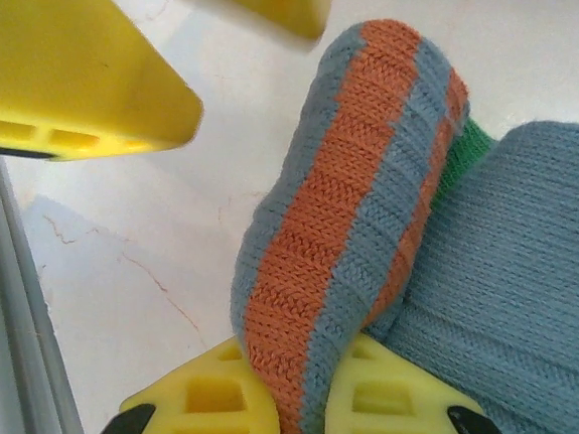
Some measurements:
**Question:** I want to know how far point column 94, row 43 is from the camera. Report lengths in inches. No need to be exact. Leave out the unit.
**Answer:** 3

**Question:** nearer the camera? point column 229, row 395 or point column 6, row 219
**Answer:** point column 229, row 395

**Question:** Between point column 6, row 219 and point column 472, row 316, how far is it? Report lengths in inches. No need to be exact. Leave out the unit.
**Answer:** 10

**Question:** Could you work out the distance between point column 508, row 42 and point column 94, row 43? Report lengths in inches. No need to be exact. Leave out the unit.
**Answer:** 4

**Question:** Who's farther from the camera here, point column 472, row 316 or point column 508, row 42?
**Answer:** point column 508, row 42

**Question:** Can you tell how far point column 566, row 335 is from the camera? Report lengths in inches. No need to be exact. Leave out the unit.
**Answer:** 3

